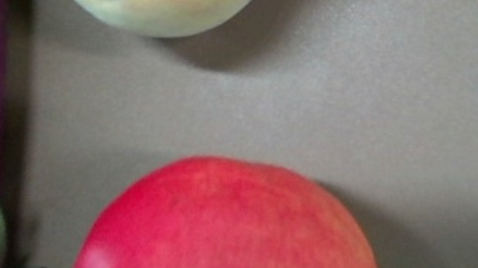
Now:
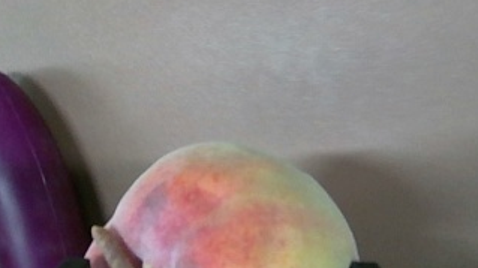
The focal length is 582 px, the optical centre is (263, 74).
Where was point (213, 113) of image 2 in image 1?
out of view
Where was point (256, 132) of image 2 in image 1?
out of view
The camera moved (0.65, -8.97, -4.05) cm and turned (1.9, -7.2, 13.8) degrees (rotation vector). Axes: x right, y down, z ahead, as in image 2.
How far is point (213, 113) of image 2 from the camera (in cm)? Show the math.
In image 1: out of view, so can't triangulate
Estimated depth ~ 24.5 cm
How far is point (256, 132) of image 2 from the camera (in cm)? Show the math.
In image 1: out of view, so can't triangulate
Estimated depth ~ 23.9 cm
